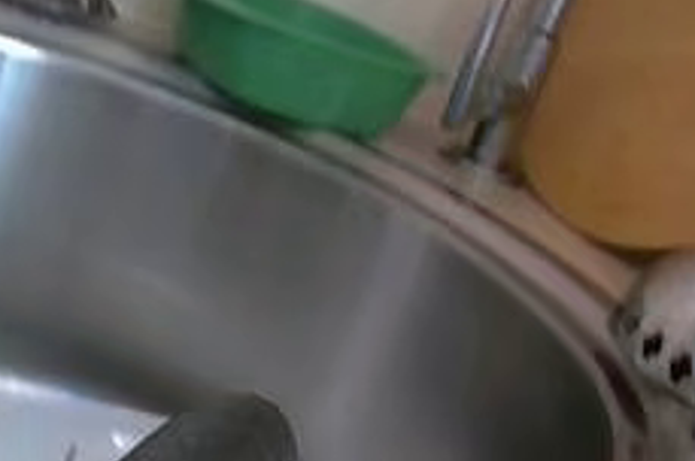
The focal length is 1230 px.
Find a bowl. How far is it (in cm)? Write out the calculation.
Pixel: (289, 59)
Endpoints: (182, 11), (404, 109)
Size in pixels = sqrt((404 - 182)^2 + (109 - 11)^2) = 243 px
True size: about 11.4 cm
Depth = focal length * true size / size in pixels = 1230 * 11.4 / 243 = 57.7 cm
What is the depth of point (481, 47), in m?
0.642
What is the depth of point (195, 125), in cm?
55.4
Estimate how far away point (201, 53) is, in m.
0.567
